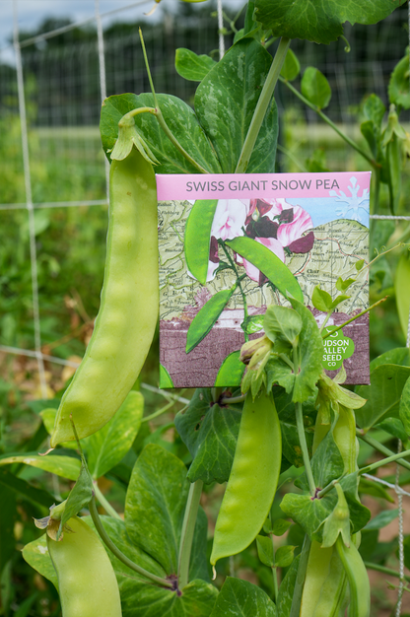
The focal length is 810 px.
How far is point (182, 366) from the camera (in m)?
0.370
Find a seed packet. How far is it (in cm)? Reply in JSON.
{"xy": [259, 268], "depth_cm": 36.7}
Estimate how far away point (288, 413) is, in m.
0.389
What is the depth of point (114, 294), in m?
0.359
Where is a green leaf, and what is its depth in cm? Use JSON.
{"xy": [238, 106], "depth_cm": 39.9}
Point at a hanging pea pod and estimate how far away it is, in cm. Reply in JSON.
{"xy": [118, 304], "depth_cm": 36.0}
